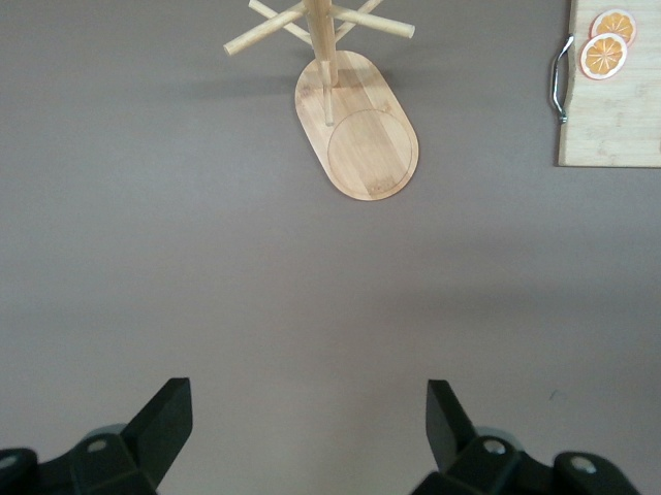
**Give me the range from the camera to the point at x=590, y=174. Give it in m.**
0.58m

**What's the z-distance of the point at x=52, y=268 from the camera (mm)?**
619mm

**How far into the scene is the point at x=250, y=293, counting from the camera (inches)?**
24in

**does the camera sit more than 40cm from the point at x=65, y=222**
yes

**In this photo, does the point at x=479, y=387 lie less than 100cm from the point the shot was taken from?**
yes

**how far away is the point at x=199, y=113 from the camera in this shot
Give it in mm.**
583mm

